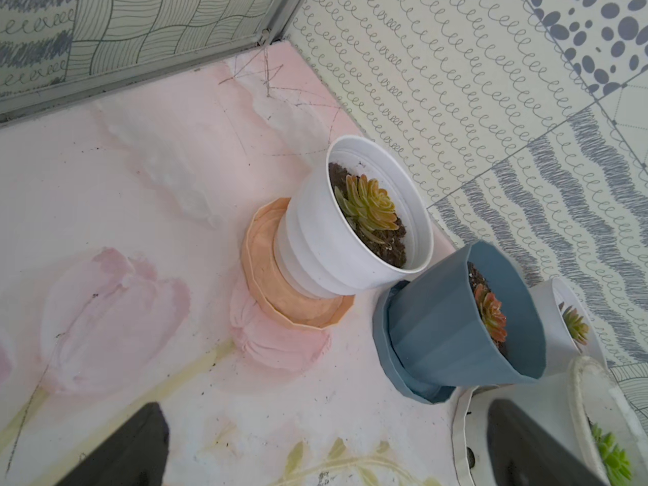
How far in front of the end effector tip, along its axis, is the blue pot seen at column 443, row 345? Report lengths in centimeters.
18.3 centimetres

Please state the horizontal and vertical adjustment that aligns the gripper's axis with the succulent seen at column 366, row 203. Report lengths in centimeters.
Right by 3.4 centimetres, down by 3.1 centimetres

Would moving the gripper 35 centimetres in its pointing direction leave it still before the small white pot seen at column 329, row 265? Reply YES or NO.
NO

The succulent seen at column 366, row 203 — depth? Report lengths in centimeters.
30.1 centimetres

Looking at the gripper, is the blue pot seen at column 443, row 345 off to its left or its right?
Right

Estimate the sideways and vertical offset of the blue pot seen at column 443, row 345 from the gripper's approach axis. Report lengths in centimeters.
Right by 11.2 centimetres, down by 15.7 centimetres

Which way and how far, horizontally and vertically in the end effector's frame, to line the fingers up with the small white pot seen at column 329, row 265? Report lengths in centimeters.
Right by 0.1 centimetres, down by 6.5 centimetres

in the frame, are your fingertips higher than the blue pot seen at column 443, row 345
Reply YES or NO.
NO

